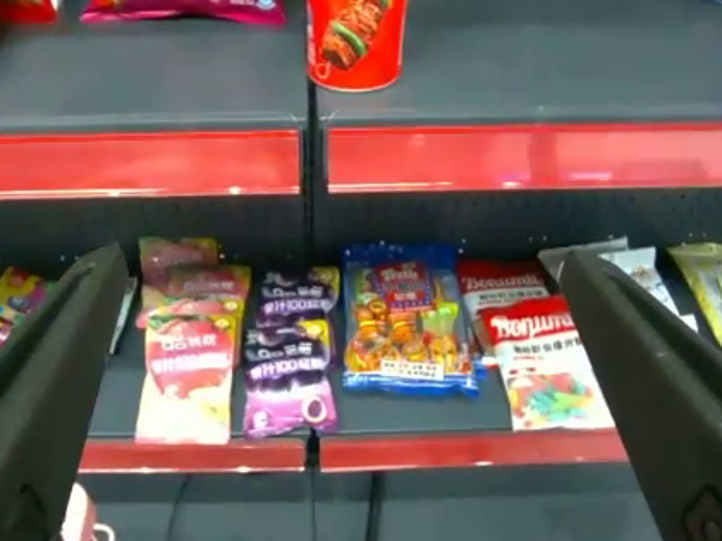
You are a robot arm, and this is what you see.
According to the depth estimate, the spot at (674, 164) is 14.6 inches from the camera.
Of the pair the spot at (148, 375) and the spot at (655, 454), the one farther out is the spot at (148, 375).
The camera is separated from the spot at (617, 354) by 4.4 inches.
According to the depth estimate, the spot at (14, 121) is 13.0 inches from the camera.
